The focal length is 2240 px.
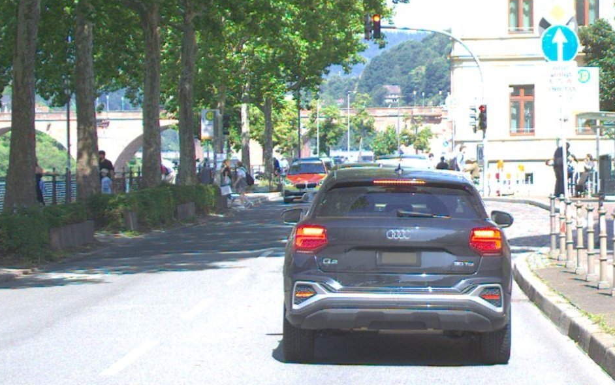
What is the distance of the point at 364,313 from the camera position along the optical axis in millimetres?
16548

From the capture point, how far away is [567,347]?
19.5 m

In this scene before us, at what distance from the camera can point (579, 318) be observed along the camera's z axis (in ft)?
71.0

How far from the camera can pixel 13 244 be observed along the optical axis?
3514cm

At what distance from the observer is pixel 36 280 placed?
103 ft

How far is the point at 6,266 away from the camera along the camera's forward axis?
33713 mm

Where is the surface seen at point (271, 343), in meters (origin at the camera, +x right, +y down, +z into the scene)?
(-0.31, 1.30, 19.43)

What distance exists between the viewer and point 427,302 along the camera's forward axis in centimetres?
1649

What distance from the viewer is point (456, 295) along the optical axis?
1652cm

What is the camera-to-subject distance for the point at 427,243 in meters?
16.5

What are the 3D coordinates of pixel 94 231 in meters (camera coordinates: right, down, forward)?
(-3.92, 0.73, 41.63)
